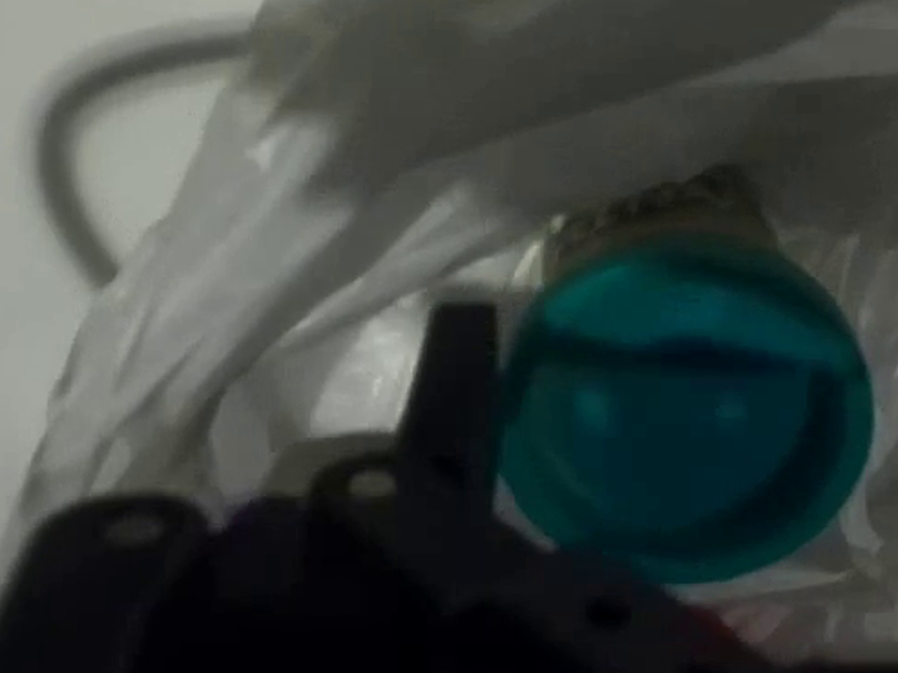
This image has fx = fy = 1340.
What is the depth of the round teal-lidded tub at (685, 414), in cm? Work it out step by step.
True span ≈ 5.4 cm
Opposite edges: (607, 206), (738, 574)
Apparent span = √((738 − 607)² + (574 − 206)²) = 391 px
Depth = focal length × true span ÷ apparent span = 1340 × 5.4 ÷ 391 = 18.5 cm
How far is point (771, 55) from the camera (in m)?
0.160
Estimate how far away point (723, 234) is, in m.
0.185
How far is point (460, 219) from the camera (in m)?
0.176
